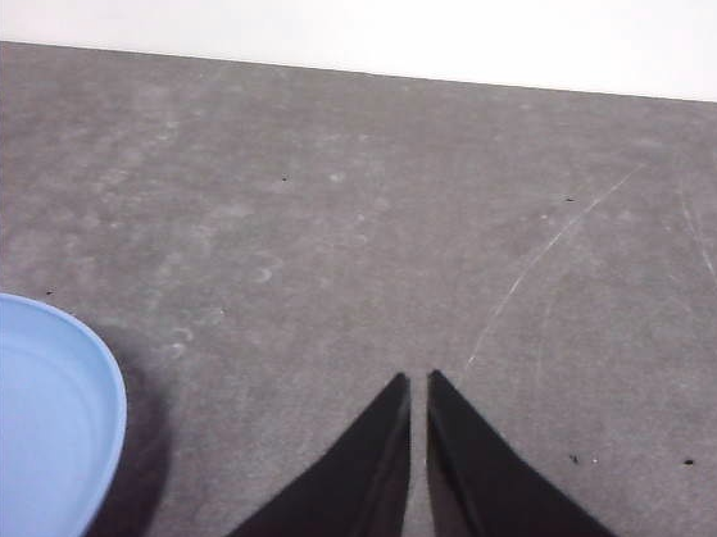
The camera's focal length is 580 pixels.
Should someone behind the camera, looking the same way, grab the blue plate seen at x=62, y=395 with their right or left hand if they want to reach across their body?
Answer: right
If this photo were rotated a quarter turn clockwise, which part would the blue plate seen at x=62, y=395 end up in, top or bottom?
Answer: top
